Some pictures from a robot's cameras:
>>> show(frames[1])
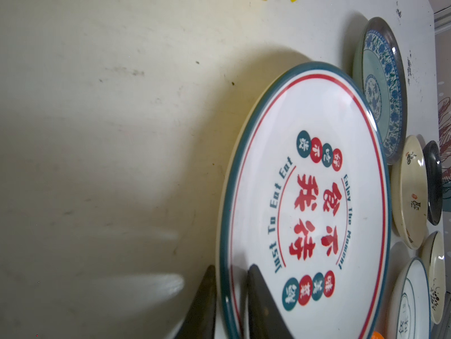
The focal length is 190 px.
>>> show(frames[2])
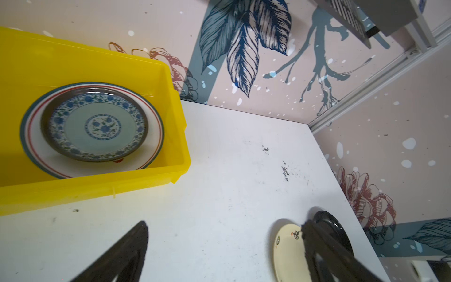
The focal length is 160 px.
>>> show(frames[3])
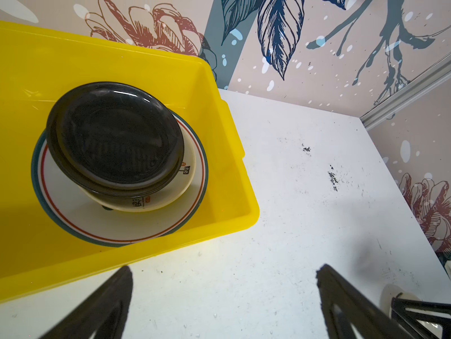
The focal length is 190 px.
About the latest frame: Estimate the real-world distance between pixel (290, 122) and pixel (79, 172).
Roughly 17.7 inches in a straight line.

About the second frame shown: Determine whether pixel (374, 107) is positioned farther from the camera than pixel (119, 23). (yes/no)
yes

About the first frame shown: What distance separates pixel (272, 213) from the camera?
I'd estimate 4.5 inches.

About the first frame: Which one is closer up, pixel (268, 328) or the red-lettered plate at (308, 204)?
Pixel (268, 328) is closer.

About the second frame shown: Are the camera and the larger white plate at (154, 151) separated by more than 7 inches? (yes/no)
yes

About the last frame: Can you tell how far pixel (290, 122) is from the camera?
Looks like 19.3 inches.

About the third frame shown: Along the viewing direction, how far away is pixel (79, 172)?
The depth is 7.4 inches.

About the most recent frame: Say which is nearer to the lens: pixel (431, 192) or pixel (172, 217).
The closer one is pixel (172, 217).

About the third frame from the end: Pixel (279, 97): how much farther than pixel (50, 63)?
It's 1.5 inches deeper.

